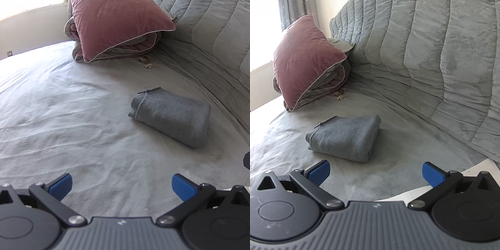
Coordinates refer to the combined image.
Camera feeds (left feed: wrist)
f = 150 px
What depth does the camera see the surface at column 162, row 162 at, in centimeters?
It's 30.9 cm away.
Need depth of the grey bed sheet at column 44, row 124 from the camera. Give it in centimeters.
Approximately 37.5 cm.
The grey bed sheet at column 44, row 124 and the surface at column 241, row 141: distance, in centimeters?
About 55.3 cm, straight-line.
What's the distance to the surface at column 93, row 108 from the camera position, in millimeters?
Looks like 425 mm.
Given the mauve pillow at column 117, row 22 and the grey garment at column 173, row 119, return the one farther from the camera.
The mauve pillow is the farther one.
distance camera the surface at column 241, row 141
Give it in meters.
About 0.346 m from the camera.
